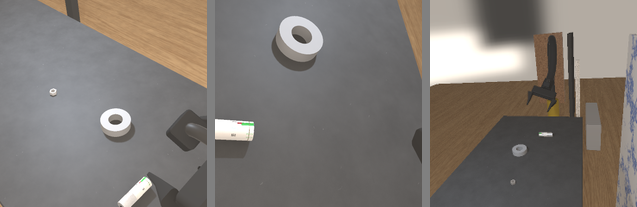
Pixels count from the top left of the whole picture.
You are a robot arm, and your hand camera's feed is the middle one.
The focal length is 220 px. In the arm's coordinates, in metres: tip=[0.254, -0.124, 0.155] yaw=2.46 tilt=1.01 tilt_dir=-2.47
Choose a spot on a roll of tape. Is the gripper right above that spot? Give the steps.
Roll of tape: pixel (303, 31)
Where the gripper would land if lowered straight down: (256, 168)
Offset right in the image ≈ 0.049 m
Offset up in the image ≈ 0.203 m
Image right, in the arm's axes = (cos(yaw), sin(yaw)) = (cos(2.46), sin(2.46)) = (-0.777, 0.630)
Image up, in the arm's axes = (-sin(yaw), cos(yaw)) = (-0.630, -0.777)
Move = offset right · image right + offset up · image up = 0.049 · (-0.777, 0.630) + 0.203 · (-0.630, -0.777) = (-0.166, -0.127) m
New position = tip + move = (0.254, -0.124) + (-0.166, -0.127) = (0.088, -0.251) m
Length of the move = √((-0.166)² + (-0.127)²) = 0.209 m
Lined up (within 0.02 m)? 0.209 ≥ 0.02, so no
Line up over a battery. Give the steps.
Battery: pixel (224, 128)
Where the gripper would land if lowered straight down: (256, 168)
Offset right in the image ≈ -0.041 m
Offset up in the image ≈ 0.034 m
Image right, in the arm's axes = (cos(yaw), sin(yaw)) = (cos(2.46), sin(2.46)) = (-0.777, 0.630)
Image up, in the arm's axes = (-sin(yaw), cos(yaw)) = (-0.630, -0.777)
Move = offset right · image right + offset up · image up = -0.041 · (-0.777, 0.630) + 0.034 · (-0.630, -0.777) = (0.010, -0.052) m
New position = tip + move = (0.254, -0.124) + (0.010, -0.052) = (0.264, -0.176) m
Length of the move = √(0.010² + (-0.052)²) = 0.053 m
Already lined up (within 0.02 m)? 0.053 ≥ 0.02, so no
